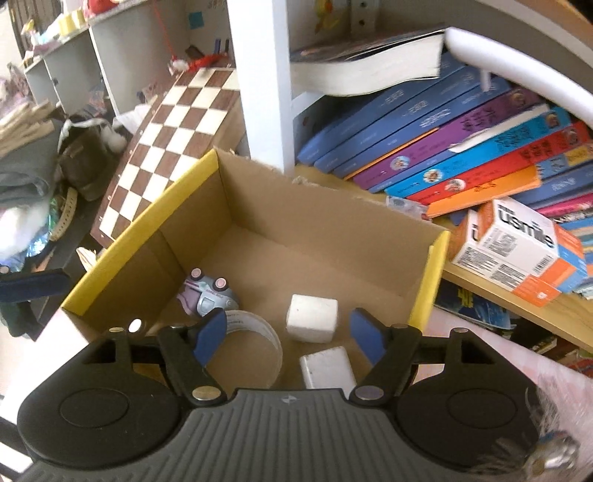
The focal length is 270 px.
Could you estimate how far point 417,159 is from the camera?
0.262 meters

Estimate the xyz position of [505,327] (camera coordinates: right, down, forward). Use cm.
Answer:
(33.1, 12.3, 30.9)

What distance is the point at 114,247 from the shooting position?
0.200 m

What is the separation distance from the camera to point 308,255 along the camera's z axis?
0.322 metres

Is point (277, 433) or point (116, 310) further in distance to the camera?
point (116, 310)

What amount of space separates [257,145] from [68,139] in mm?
312

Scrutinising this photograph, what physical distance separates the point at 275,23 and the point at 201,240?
0.241 metres

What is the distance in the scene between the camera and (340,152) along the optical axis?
315mm

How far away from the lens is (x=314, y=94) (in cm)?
24.1

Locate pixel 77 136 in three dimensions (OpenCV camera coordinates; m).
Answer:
(-0.308, -0.162, 0.296)

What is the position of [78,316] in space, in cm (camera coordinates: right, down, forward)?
(-17.6, 5.9, 17.9)

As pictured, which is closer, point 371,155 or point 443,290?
point 371,155

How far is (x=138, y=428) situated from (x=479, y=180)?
322mm

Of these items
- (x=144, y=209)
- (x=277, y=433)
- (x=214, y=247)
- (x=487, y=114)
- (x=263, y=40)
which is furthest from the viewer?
(x=214, y=247)

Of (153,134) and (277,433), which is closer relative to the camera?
(277,433)

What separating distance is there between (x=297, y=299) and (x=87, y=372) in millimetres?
193

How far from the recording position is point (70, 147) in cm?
26.5

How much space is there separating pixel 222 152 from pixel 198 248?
0.114m

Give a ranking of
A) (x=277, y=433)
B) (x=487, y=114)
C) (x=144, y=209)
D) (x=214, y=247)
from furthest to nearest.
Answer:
(x=214, y=247) > (x=144, y=209) > (x=487, y=114) > (x=277, y=433)

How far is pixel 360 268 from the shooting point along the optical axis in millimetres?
288

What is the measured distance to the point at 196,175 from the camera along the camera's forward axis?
260mm

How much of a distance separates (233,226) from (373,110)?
0.726 feet

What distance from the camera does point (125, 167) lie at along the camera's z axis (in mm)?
314
